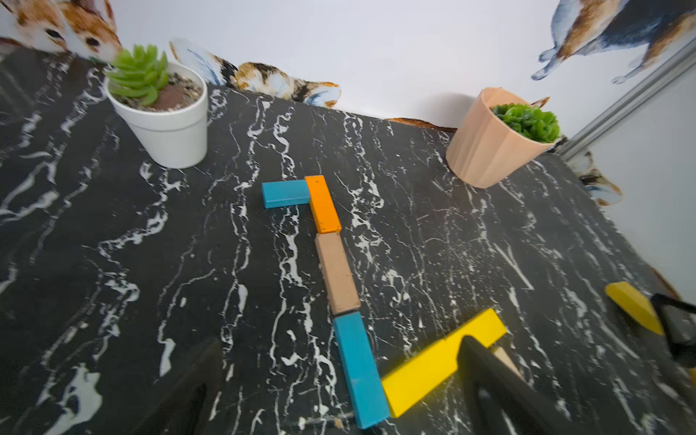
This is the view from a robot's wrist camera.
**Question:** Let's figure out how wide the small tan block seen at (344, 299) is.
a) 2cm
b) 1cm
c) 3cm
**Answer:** c

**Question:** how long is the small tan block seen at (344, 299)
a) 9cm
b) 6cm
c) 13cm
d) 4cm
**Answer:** a

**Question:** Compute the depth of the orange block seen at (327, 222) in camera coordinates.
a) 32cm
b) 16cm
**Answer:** a

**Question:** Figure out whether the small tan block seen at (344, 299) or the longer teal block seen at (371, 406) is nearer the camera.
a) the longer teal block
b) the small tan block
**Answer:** a

